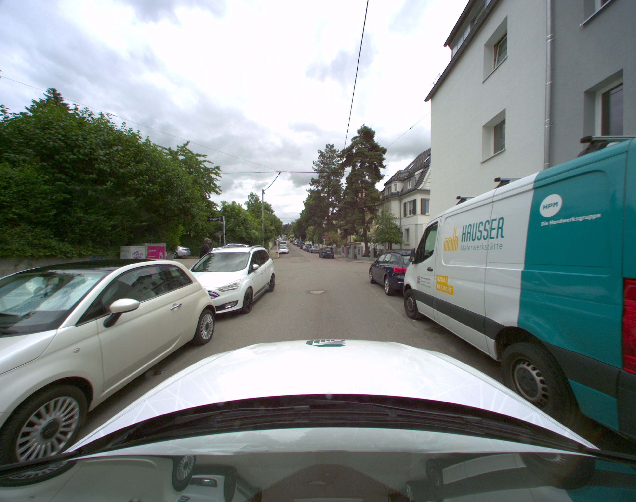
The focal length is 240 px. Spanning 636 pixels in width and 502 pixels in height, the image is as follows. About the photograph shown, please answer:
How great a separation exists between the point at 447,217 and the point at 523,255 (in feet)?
5.73

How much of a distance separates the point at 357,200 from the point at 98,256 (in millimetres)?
31236

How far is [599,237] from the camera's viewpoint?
1636mm

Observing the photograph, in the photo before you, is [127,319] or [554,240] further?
[127,319]

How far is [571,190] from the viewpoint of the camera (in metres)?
1.88

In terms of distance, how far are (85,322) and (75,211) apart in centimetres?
663

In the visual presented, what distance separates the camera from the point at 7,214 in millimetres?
5191

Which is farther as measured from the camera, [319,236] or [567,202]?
[319,236]

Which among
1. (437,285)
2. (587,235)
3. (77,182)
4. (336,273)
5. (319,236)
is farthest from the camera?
(319,236)

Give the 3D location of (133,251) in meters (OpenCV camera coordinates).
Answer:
(-6.50, 0.06, 8.20)

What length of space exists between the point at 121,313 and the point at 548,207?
4.14 metres

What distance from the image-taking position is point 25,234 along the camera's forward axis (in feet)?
18.0

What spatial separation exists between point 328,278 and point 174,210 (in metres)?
7.18

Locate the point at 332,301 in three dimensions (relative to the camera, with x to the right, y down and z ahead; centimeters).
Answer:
(28, 151, 699)

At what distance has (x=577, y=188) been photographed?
6.02 ft

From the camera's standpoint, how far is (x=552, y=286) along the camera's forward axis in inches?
76.2

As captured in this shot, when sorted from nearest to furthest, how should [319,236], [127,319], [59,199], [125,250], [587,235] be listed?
[587,235] < [127,319] < [59,199] < [125,250] < [319,236]

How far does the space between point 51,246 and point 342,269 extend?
1352 cm

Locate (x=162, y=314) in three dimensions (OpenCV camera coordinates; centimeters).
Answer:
(-199, 80, 296)

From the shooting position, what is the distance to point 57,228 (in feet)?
21.2

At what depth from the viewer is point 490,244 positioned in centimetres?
276

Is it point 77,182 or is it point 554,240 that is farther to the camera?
point 77,182

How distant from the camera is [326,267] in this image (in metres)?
18.8
